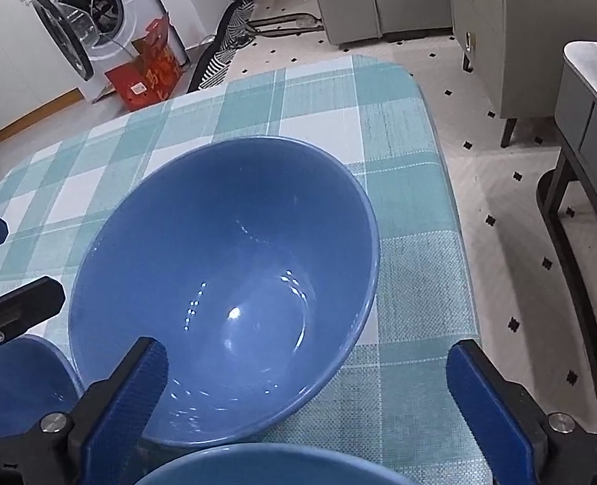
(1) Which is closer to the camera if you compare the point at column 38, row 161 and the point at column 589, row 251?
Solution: the point at column 38, row 161
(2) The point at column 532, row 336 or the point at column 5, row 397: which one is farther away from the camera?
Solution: the point at column 532, row 336
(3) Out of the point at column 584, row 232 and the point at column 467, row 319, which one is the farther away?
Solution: the point at column 584, row 232
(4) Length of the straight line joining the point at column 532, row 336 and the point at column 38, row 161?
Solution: ~89.8 centimetres
